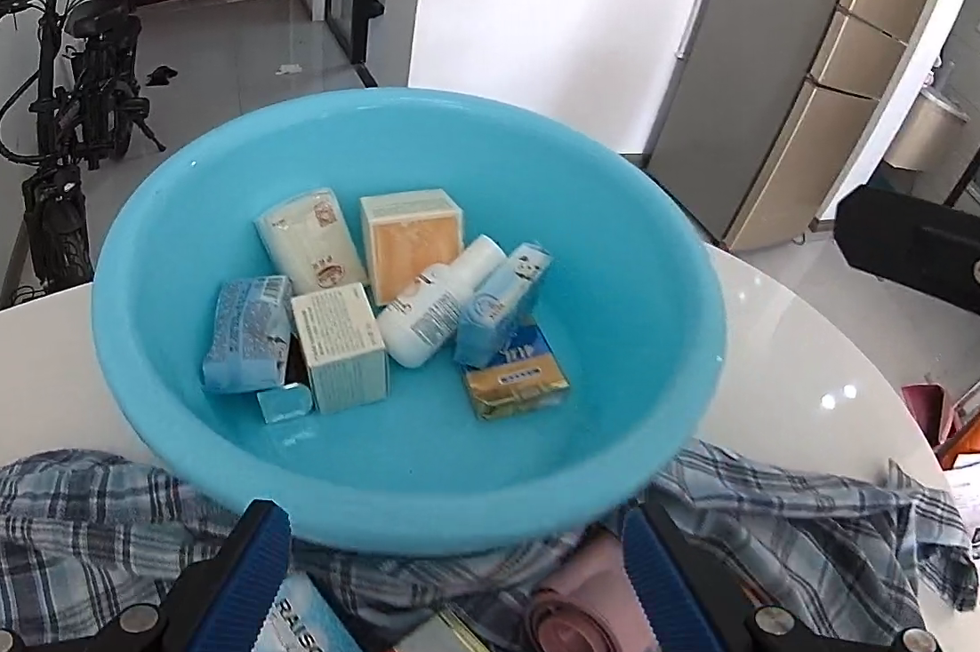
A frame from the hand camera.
With columns numbered from the left edge, is the column shift that would bring the bicycle to the centre positive or negative?

Positive

Which should a helper touch first if told to work through the objects from right to left in this photo, the blue packet seen at 246,355 or the bicycle?

The blue packet

Swinging the camera right or left: which one points it more away from the box seen at 335,328?

Right

If x were measured leftward from the right edge, which of the blue packet seen at 246,355 and the image centre would have the higher x, the centre or the object?

The object

To drag the box seen at 335,328 toward the middle of the image, which side of it do you hold, right or left?

Right

Would the blue packet seen at 246,355 need a longer hook than the bicycle to pull it in to the camera?

No

